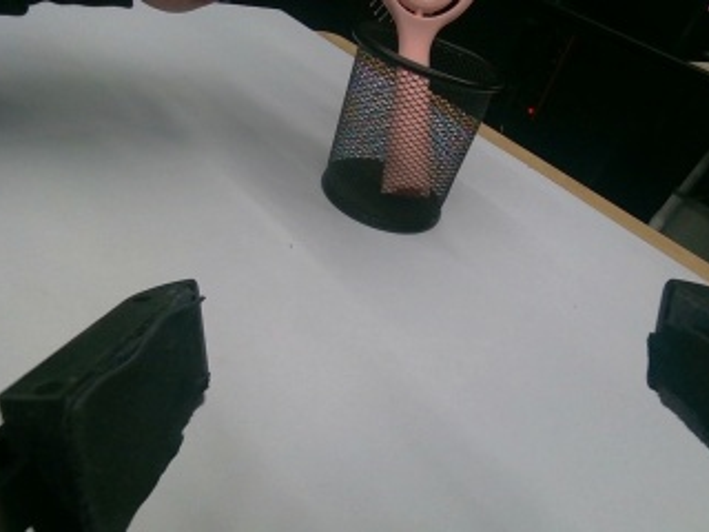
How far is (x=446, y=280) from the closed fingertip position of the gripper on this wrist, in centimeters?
16.6

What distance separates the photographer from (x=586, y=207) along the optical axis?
1.358ft

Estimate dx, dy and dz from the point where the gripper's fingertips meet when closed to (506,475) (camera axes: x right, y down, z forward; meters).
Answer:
(0.043, 0.075, 0.072)

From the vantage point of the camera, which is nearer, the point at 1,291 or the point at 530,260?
the point at 1,291

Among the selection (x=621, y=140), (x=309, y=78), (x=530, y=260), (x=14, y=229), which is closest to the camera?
(x=14, y=229)

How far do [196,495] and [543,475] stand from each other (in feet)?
0.43

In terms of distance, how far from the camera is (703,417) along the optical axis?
2.99 inches

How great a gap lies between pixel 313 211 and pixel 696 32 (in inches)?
60.29

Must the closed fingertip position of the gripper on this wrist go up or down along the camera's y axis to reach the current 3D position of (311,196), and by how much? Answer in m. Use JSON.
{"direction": "up", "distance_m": 0.050}

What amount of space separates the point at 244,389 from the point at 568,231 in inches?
11.28

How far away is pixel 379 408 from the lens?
0.635 feet

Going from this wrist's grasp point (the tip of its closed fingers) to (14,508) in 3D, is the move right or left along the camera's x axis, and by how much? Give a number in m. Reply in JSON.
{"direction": "left", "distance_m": 0.055}

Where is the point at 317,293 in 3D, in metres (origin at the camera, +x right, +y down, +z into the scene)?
(-0.017, 0.014, 0.237)

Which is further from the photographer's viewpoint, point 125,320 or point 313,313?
point 313,313

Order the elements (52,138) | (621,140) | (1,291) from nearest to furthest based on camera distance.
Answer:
1. (1,291)
2. (52,138)
3. (621,140)

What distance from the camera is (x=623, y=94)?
1.53m

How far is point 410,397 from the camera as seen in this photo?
201 millimetres

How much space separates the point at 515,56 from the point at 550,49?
234mm

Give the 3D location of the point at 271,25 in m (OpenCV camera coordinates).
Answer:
(-0.097, -0.284, 0.575)

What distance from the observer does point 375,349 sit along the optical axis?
0.22 meters

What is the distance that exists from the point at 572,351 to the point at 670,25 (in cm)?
149.4

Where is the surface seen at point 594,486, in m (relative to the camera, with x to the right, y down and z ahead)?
(0.098, 0.090, 0.189)

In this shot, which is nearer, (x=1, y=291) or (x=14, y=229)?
(x=1, y=291)

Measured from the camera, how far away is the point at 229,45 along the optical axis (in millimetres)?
480

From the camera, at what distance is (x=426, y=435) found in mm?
189

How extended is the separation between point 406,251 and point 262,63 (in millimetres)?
286

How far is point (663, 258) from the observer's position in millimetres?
378
